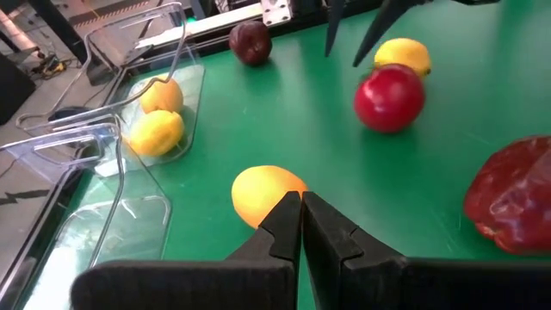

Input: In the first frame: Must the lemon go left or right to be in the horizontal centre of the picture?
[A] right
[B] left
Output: B
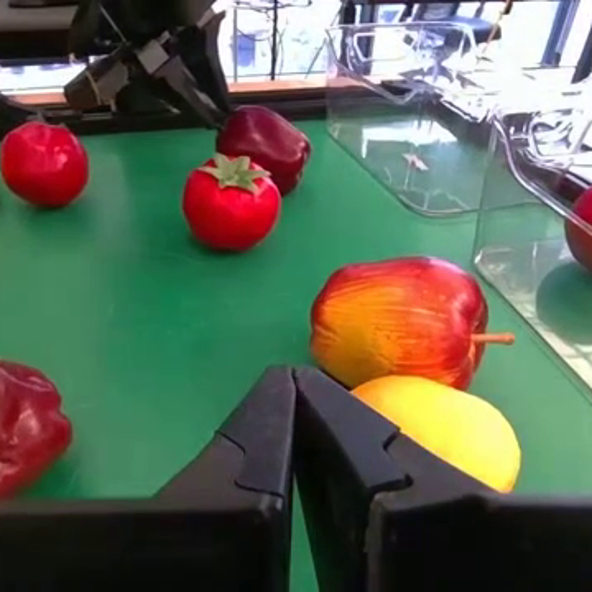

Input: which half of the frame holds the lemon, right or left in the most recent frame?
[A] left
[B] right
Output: B
